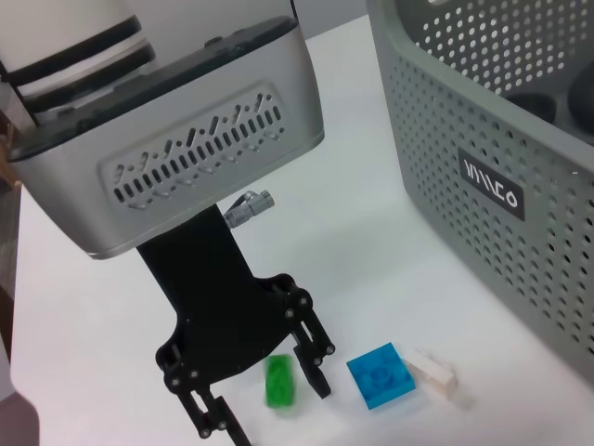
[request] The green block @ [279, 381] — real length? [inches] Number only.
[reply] 1.4
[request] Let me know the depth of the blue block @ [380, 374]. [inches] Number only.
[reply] 13.4
